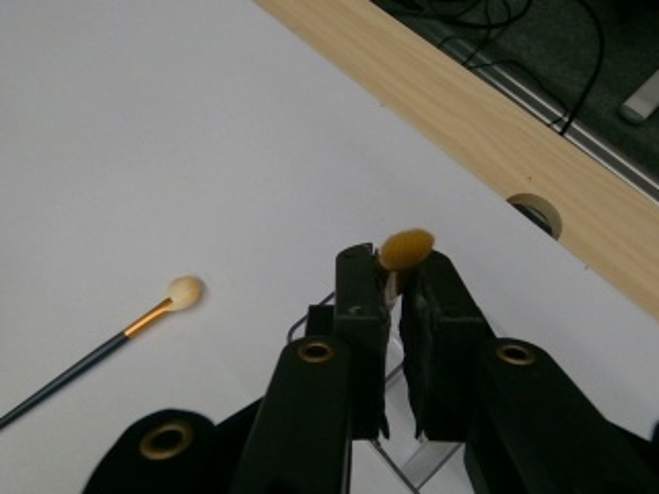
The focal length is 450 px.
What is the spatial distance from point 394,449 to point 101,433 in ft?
0.59

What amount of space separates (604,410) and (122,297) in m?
0.32

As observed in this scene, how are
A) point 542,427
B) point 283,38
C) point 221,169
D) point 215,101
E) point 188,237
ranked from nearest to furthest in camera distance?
point 542,427
point 188,237
point 221,169
point 215,101
point 283,38

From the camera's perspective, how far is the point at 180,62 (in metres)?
0.40

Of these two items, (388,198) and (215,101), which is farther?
(215,101)

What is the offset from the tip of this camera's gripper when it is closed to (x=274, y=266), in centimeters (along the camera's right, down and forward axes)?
(-5.0, 0.7, 20.3)

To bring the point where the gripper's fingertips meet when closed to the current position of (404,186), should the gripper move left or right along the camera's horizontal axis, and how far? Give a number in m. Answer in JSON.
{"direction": "right", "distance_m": 0.045}

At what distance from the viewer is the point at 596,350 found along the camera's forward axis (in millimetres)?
284

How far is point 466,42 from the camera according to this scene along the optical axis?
1.28 metres

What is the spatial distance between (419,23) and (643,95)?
639 mm

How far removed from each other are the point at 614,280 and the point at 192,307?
1.001 ft

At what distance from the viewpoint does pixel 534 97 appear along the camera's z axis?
3.901 feet

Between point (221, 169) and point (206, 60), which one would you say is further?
point (206, 60)

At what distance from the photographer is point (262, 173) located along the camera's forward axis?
346 mm

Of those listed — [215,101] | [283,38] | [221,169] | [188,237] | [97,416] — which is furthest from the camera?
[283,38]

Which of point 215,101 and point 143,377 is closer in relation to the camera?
point 143,377

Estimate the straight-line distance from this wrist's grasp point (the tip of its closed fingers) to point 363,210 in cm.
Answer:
22.0

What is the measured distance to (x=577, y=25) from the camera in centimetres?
127.8

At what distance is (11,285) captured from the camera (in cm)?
32.0

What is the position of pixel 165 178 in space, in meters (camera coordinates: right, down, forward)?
(-0.126, -0.053, 0.348)

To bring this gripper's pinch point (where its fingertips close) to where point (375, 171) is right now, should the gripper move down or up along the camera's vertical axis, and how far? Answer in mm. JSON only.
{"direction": "up", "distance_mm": 64}

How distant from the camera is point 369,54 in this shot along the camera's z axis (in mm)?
419

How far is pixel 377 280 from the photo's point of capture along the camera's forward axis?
3.66 inches

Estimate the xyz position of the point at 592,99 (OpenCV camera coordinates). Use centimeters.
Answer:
(70.6, -39.6, 117.5)

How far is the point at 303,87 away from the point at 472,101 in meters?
0.15

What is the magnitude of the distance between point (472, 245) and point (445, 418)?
254mm

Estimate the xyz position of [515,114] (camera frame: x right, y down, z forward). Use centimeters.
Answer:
(16.3, -11.6, 38.6)
